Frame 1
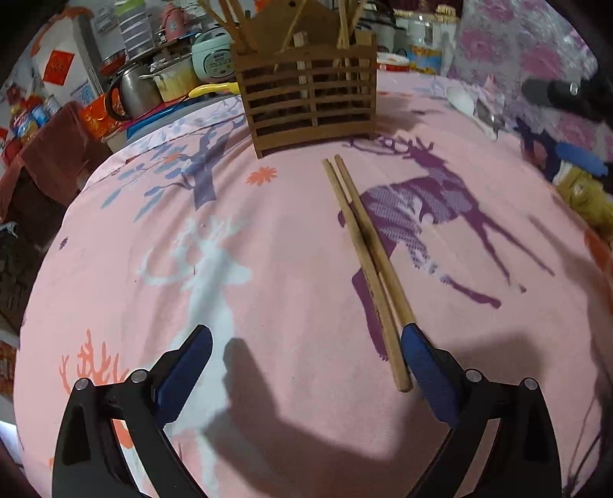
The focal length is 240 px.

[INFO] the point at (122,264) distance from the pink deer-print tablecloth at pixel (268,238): 14.0 cm.
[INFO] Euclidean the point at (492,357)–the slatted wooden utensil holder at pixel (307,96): 27.1 cm.
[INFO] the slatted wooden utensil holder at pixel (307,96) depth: 19.9 cm.
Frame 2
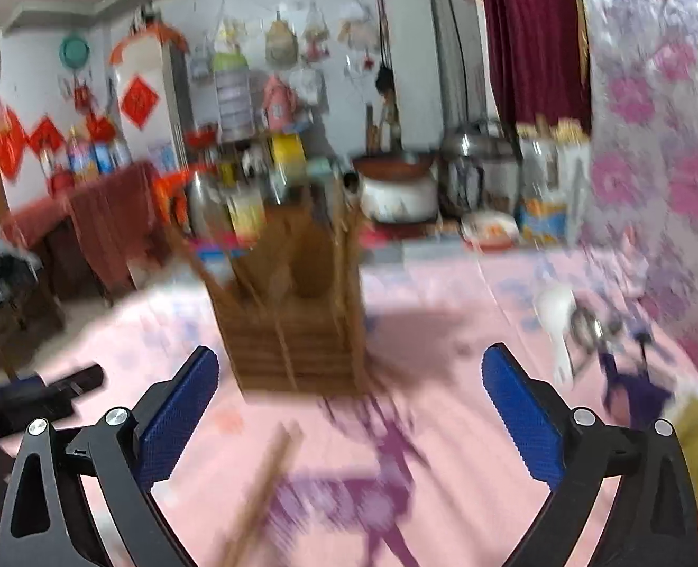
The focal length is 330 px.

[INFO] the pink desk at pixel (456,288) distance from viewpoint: 51.2 cm.
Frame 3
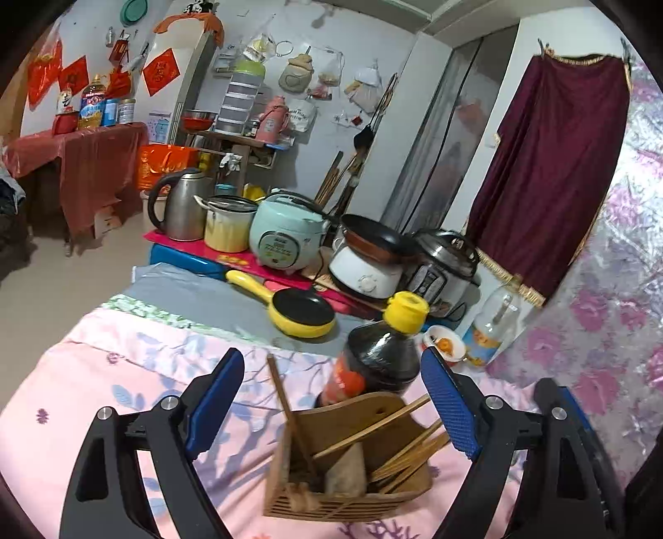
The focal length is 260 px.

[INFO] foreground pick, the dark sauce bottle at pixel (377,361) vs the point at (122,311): The dark sauce bottle at pixel (377,361).
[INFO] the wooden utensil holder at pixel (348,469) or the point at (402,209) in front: The wooden utensil holder at pixel (348,469).
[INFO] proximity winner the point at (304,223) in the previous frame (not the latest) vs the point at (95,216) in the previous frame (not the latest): The point at (304,223) in the previous frame (not the latest).
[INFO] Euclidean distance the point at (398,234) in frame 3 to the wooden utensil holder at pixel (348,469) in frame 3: 75.2 cm.
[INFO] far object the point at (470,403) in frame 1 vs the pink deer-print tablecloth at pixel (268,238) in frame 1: The pink deer-print tablecloth at pixel (268,238) in frame 1.
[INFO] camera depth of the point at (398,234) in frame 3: 83.0 cm.
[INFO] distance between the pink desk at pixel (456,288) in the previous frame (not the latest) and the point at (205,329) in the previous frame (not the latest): 41.4 cm.
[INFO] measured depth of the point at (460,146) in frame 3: 179.6 cm.
